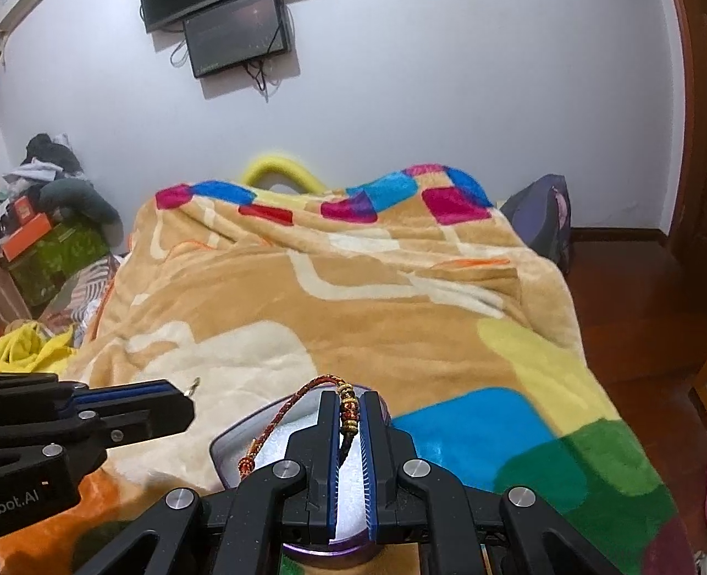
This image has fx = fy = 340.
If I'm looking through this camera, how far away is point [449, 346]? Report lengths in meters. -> 0.245m.
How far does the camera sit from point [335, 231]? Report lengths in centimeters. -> 63.0cm.
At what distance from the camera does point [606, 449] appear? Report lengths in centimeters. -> 15.2cm.
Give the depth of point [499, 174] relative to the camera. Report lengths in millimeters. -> 1319mm.
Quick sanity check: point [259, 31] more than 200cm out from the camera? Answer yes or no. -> No.
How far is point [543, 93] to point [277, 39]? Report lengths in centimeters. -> 106.7cm.
